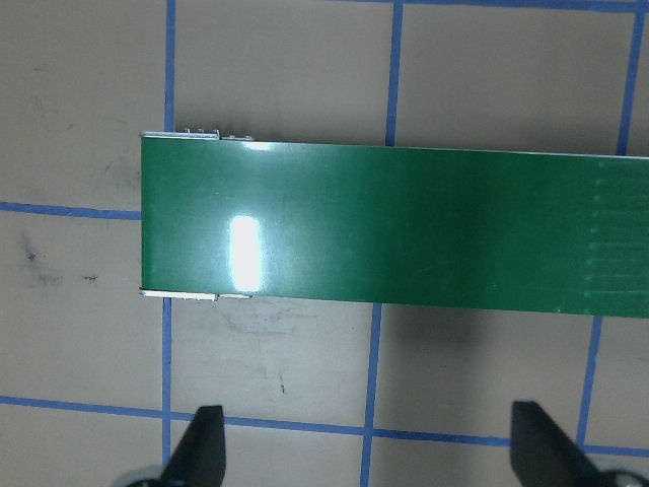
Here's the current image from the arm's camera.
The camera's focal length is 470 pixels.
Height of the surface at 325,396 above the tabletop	0.0cm
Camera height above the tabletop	51.7cm
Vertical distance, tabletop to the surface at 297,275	7.5cm
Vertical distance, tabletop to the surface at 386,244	7.6cm
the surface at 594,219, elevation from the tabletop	7.6cm
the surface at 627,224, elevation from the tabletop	7.5cm
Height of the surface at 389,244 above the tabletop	7.6cm
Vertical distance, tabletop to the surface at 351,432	0.0cm
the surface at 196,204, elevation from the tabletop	7.5cm
